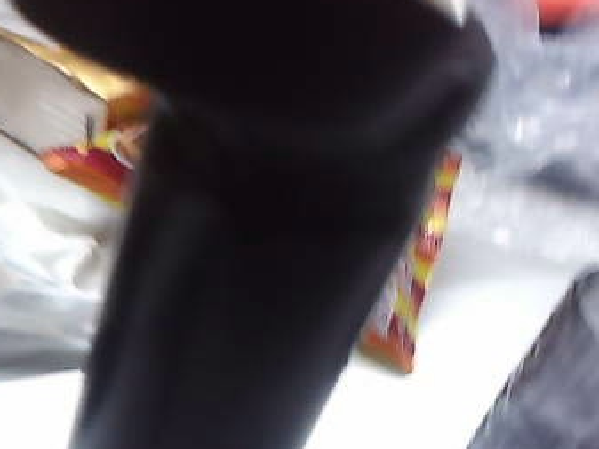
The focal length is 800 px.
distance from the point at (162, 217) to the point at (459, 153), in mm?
I'd say 342 millimetres.
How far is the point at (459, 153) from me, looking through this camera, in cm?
Estimated at 46.6 centimetres.
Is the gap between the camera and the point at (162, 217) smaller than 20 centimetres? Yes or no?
yes
